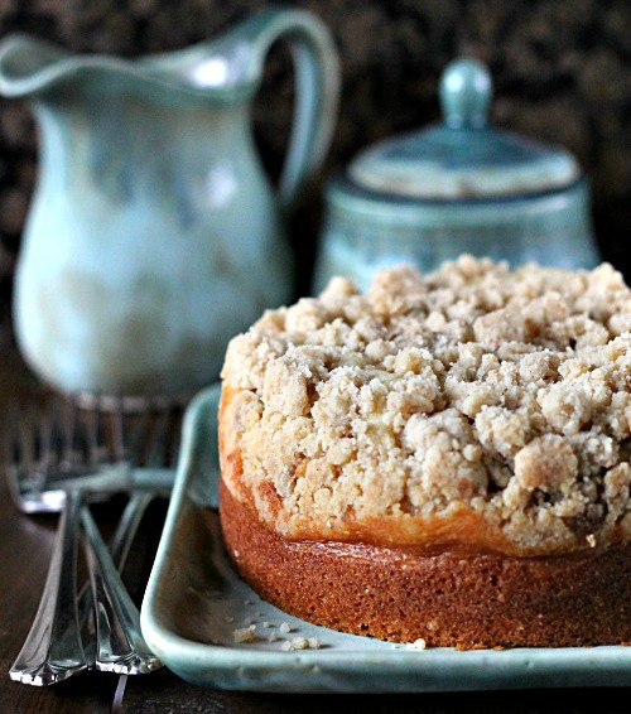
1. Guess how far the glazed ceramic sugar bowl located at <456, 196> is from the lens. Give it in m. Reply in plain English.
Looks like 0.675 metres.
2. Guess how far point <117, 117> is from the lens. Give it in m. Reply in plain English.
Looks like 0.657 metres.
3. Guess how far the pitcher handle located at <308, 90> is from the lens. Give it in m. Reply in plain English.
Looks like 0.719 metres.
4. Guess how far the sugar bowl lid located at <463, 153> is from the lens. Give it in m. Reply in plain English.
Looks like 0.683 metres.
5. Guess how far the fork handle located at <57, 612> is from the lens. Give it in m. Reply in plain English.
Looks like 0.520 metres.
